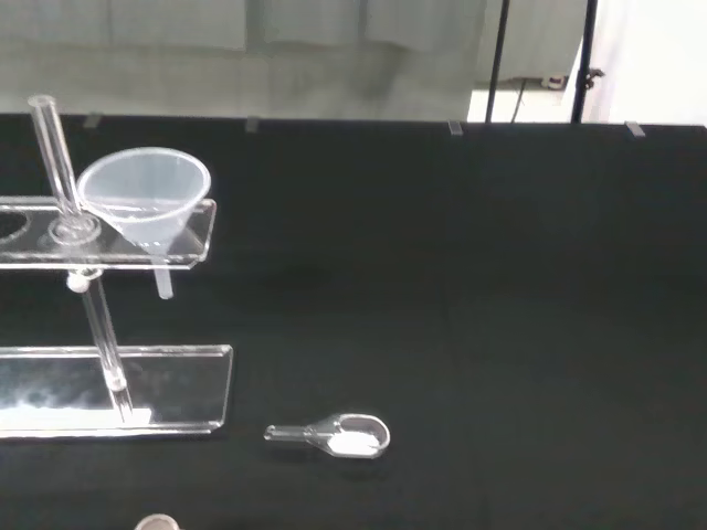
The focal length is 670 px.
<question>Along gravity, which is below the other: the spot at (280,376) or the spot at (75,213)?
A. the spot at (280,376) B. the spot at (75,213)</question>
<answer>A.</answer>
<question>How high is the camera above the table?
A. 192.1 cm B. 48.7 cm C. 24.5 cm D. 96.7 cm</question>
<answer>B.</answer>
